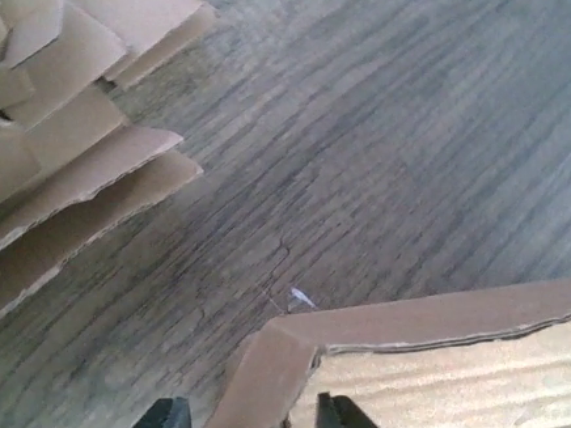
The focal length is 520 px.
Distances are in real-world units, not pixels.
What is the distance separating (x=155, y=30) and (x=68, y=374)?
0.471ft

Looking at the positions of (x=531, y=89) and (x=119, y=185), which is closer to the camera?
(x=119, y=185)

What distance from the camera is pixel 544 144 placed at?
263 millimetres

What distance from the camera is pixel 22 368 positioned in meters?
0.188

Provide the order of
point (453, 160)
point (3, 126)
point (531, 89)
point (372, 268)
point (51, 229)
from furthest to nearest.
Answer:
point (531, 89) > point (453, 160) > point (372, 268) > point (51, 229) > point (3, 126)

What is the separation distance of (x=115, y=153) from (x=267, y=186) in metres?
0.070

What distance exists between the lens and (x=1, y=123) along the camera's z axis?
142 millimetres

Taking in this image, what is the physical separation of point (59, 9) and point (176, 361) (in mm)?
143

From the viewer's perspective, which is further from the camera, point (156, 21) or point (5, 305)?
point (156, 21)

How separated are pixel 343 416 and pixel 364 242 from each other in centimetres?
15.6

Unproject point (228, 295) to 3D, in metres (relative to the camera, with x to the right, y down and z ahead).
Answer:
(-0.024, 0.034, 0.212)

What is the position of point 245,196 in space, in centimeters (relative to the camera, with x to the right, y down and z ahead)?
(-1.8, -0.7, 22.6)

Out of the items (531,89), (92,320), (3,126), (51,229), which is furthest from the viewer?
(531,89)

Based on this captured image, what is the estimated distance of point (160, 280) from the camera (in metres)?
0.208

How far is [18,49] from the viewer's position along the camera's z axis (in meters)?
0.188

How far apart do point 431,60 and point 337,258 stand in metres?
0.116

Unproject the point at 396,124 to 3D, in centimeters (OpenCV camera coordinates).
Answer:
(5.2, -4.2, 25.1)

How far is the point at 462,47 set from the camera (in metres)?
0.273

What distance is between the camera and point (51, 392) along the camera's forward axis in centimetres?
18.7

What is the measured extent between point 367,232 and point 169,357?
10.1cm

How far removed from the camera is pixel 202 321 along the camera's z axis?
20.6 centimetres

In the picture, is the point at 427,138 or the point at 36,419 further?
the point at 427,138

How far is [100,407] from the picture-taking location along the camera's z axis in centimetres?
18.9
